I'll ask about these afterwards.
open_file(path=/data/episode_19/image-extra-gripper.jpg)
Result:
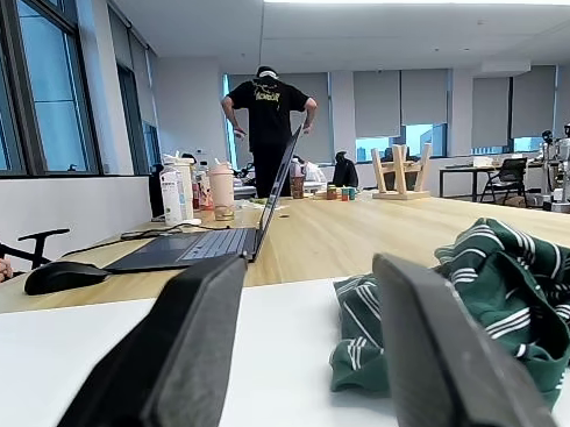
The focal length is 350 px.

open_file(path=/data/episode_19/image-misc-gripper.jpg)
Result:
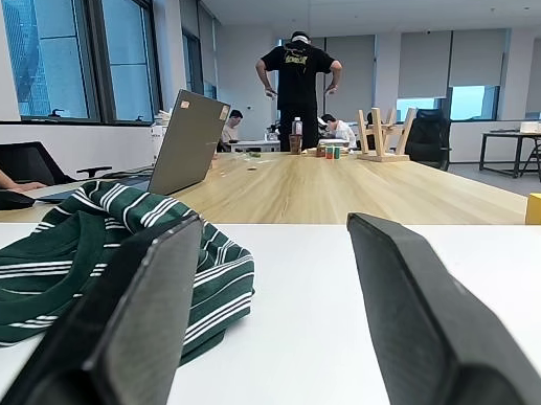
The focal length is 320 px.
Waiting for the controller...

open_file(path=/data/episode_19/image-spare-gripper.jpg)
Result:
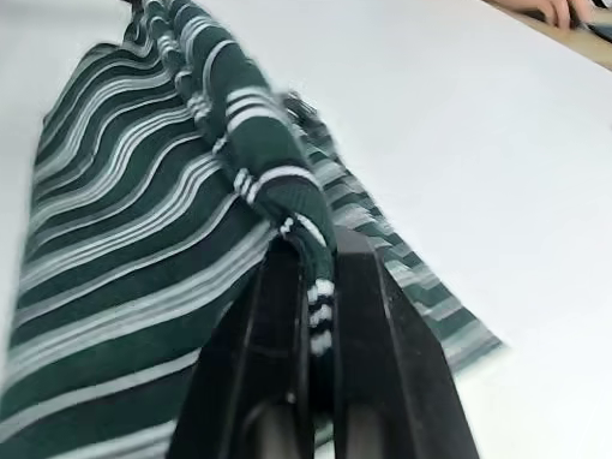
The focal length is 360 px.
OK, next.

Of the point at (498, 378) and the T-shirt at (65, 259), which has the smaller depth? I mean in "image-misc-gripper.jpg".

point at (498, 378)

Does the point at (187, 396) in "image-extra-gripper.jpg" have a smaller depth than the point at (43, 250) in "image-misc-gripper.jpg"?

Yes

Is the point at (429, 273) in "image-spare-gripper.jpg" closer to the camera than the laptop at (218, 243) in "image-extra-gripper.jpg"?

Yes

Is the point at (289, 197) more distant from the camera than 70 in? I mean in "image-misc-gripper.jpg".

No

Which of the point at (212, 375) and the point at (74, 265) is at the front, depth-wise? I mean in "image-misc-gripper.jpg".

point at (212, 375)

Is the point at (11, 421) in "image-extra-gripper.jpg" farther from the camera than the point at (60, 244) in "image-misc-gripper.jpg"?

No

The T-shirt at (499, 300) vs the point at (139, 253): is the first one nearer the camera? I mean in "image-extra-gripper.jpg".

Yes

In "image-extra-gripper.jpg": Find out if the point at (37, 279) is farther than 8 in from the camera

Yes

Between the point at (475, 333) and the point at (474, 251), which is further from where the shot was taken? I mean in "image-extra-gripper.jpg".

point at (474, 251)

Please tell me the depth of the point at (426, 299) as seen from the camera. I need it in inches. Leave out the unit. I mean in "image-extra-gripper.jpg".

2.7

